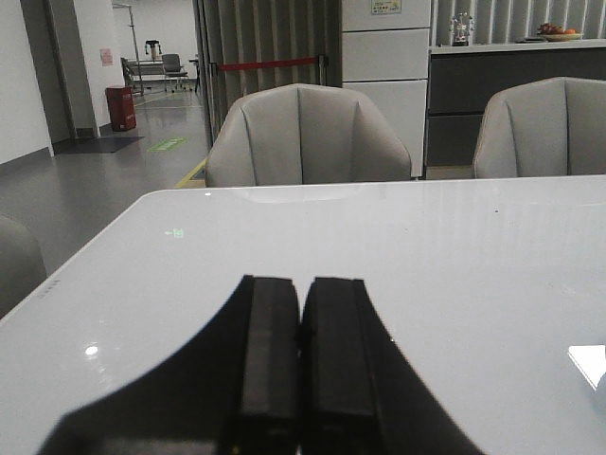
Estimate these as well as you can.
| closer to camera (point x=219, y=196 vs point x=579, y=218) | point x=579, y=218 |
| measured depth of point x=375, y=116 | 113.1 cm |
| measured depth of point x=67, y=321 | 48.5 cm |
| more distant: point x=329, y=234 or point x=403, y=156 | point x=403, y=156 |
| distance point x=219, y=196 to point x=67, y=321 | 41.2 cm |
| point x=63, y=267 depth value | 61.0 cm |
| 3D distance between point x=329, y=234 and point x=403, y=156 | 47.4 cm |
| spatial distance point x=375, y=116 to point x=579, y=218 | 55.6 cm |
